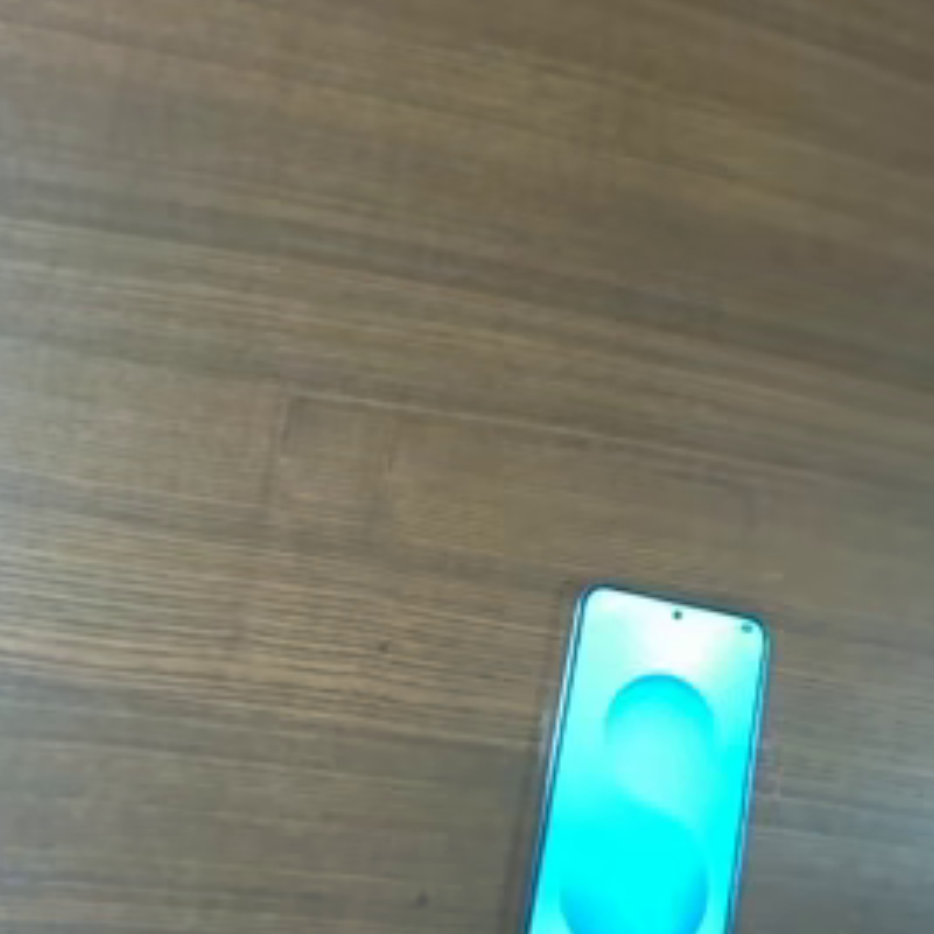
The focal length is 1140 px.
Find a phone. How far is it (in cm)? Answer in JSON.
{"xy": [655, 736], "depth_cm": 38.1}
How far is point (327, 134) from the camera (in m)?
0.398
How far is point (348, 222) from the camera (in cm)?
39.4
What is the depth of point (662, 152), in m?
0.432
